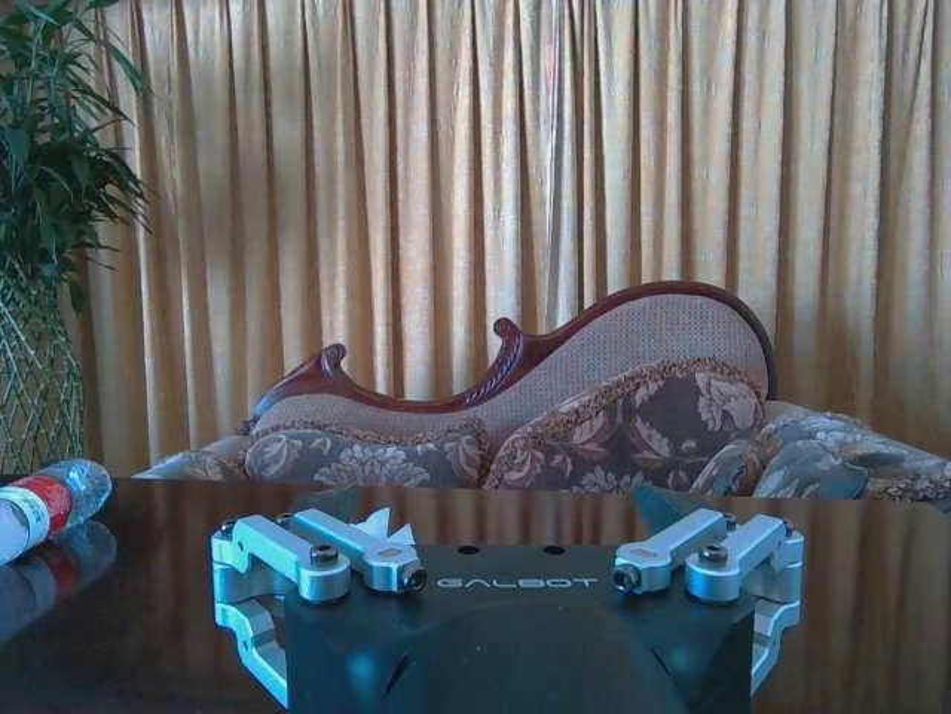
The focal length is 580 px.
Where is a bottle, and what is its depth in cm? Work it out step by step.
Location: (54, 499)
Edges: (31, 477), (60, 530)
Size in pixels = √((60 - 31)² + (530 - 477)²) = 60 px
Physical size ≈ 5.5 cm
Distance = focal length · physical size / size in pixels = 580 · 5.5 / 60 = 53.2 cm
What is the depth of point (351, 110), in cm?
236.7
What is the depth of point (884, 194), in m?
2.165
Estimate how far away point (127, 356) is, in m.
2.578
